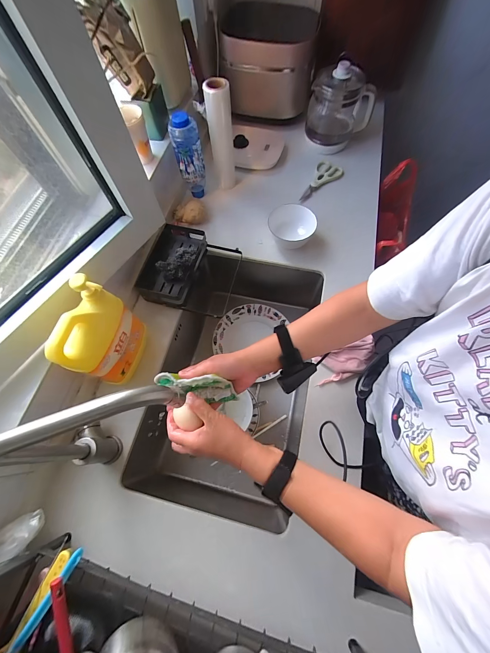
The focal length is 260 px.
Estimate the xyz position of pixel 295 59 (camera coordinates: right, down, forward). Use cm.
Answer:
(15.3, -80.7, 78.5)

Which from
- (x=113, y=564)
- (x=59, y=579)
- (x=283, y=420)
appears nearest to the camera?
(x=59, y=579)

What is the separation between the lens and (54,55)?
0.995ft

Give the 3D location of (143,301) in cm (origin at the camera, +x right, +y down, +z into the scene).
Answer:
(-25.9, -6.4, 66.6)

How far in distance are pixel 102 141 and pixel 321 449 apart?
675 mm

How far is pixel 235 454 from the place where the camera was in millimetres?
369

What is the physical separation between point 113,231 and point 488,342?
1.874ft

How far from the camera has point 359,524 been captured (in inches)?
11.86

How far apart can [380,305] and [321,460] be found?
34.4 cm

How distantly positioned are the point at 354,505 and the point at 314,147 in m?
0.988

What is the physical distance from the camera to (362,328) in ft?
1.364

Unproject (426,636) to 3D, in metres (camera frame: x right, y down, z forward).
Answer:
(0.153, 0.262, 0.219)

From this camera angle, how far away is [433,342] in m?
0.310

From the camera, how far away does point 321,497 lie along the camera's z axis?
32.6 cm

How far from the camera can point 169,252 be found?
2.263 ft

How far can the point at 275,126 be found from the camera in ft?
2.997

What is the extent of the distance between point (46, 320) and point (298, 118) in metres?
1.024

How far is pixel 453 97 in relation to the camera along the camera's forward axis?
0.990 metres

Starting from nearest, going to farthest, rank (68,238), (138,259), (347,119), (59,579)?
(59,579) < (68,238) < (138,259) < (347,119)

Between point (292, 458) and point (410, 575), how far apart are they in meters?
0.163

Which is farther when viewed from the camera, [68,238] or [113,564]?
[68,238]

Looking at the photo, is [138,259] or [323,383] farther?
[138,259]
